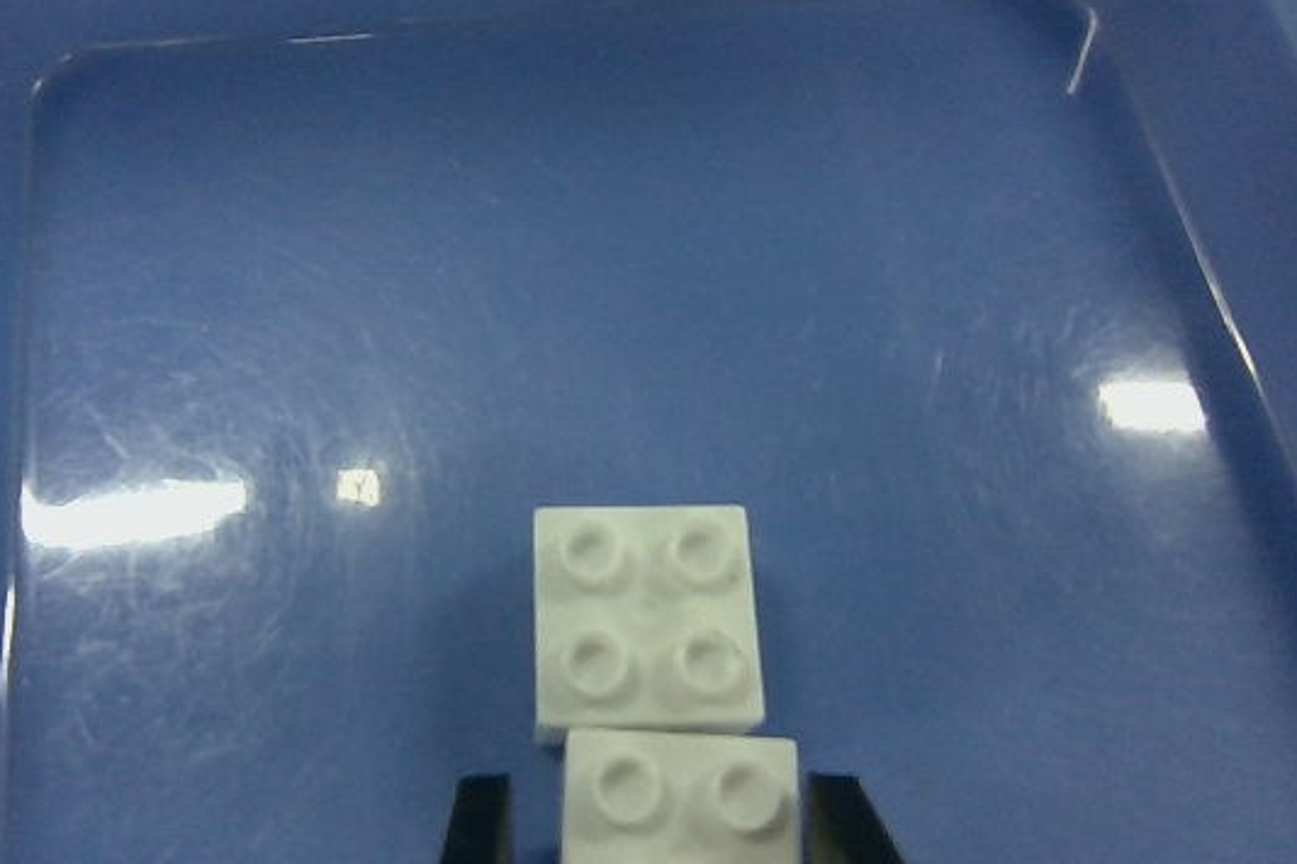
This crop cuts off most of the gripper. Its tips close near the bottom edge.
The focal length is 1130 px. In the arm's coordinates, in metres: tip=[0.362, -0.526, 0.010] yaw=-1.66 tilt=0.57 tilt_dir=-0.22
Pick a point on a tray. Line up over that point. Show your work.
Tray: pixel (397, 290)
Spot straight below the gripper: (657, 843)
Gap right in the image ~ -0.043 m
Gap up in the image ~ 0.096 m
Image right, in the arm's axes = (cos(yaw), sin(yaw)) = (cos(-1.66), sin(-1.66)) = (-0.089, -0.996)
Image up, in the arm's axes = (-sin(yaw), cos(yaw)) = (0.996, -0.089)
Move = gap right * image right + gap up * image up = -0.043 * (-0.089, -0.996) + 0.096 * (0.996, -0.089) = (0.099, 0.034) m
Target = tip + move = (0.362, -0.526) + (0.099, 0.034) = (0.461, -0.492) m
Distance to move = sqrt(0.099**2 + 0.034**2) = 0.105 m
Lined up before moving (within 0.02 m)? 0.105 >= 0.02, so no
